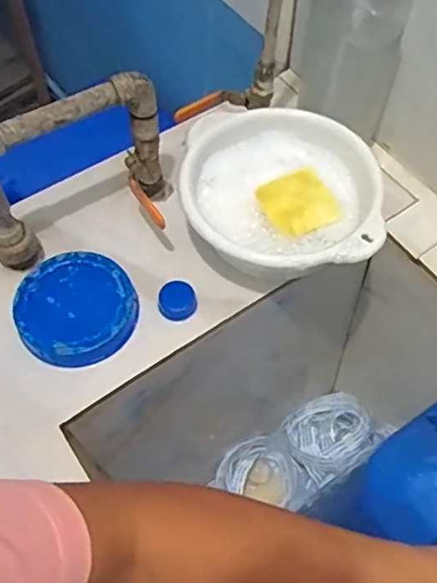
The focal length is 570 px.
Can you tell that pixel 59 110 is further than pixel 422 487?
Yes

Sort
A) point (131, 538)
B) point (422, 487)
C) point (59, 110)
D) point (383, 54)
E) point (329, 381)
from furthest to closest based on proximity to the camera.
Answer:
1. point (329, 381)
2. point (383, 54)
3. point (59, 110)
4. point (422, 487)
5. point (131, 538)

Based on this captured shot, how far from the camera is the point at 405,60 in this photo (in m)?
0.61

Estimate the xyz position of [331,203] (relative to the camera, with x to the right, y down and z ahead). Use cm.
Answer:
(12.1, -9.3, 61.1)

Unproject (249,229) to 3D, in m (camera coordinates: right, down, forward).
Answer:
(0.032, -0.065, 0.606)

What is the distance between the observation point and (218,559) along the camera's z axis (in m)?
0.33

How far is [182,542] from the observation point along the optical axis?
0.32 metres

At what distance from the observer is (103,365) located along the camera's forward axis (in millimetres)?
574

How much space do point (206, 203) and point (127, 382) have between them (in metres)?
0.20

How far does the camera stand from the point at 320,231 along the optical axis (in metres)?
0.60

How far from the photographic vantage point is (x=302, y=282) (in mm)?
632

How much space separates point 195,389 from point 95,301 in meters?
0.17

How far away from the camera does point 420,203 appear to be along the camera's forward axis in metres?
0.67

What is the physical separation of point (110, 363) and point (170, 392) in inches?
3.43

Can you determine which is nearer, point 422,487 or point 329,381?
point 422,487

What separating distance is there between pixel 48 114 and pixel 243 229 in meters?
0.22

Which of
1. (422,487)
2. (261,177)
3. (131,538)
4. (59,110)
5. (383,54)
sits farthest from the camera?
(261,177)

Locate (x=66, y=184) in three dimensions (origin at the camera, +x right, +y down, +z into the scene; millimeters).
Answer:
(-183, -128, 694)

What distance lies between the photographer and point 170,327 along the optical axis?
0.59m

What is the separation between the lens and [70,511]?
0.29 metres

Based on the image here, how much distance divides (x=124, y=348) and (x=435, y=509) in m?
0.32
